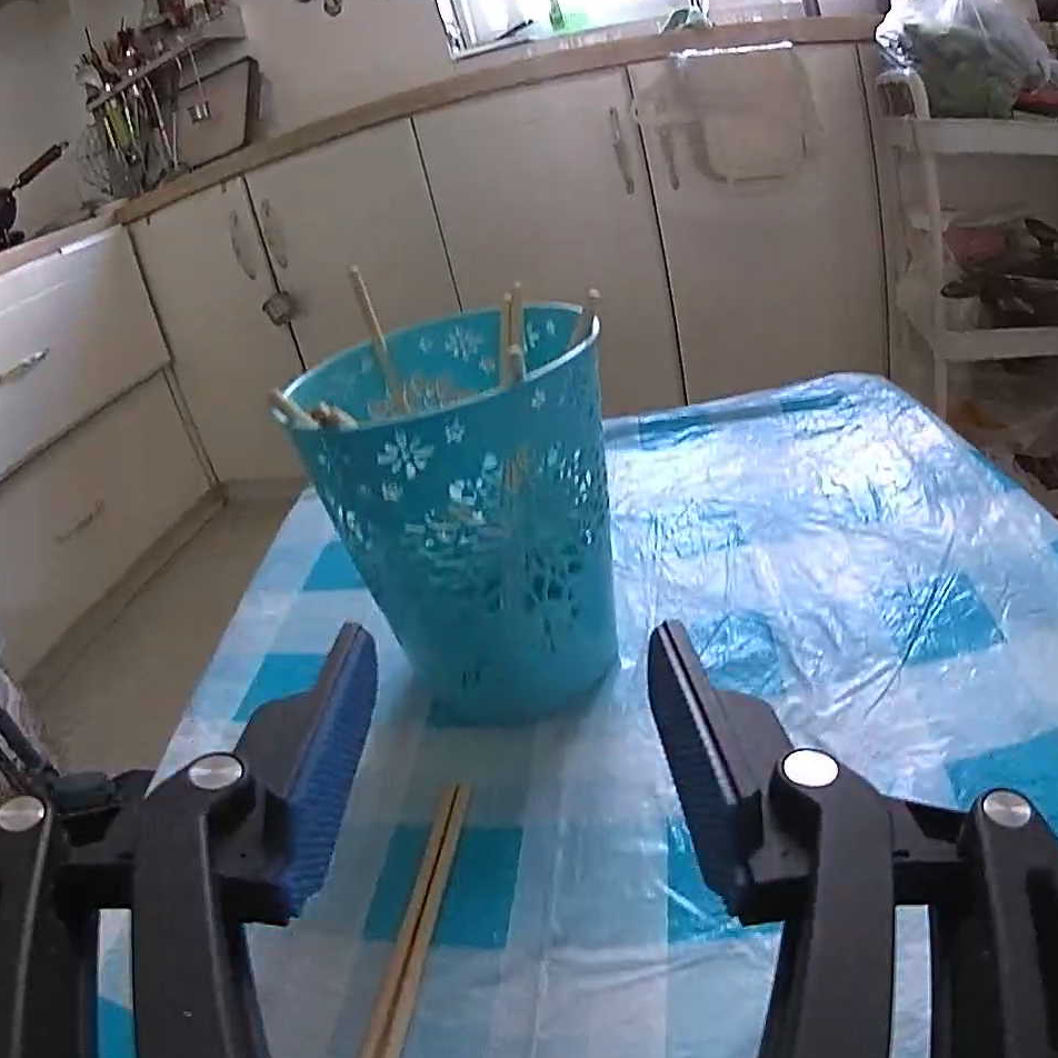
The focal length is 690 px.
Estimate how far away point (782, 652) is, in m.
0.290
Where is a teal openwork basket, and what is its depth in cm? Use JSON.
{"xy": [480, 530], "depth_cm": 23.8}
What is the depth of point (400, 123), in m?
1.042
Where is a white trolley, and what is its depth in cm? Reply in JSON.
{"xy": [1036, 345], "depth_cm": 70.6}
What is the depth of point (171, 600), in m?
1.276
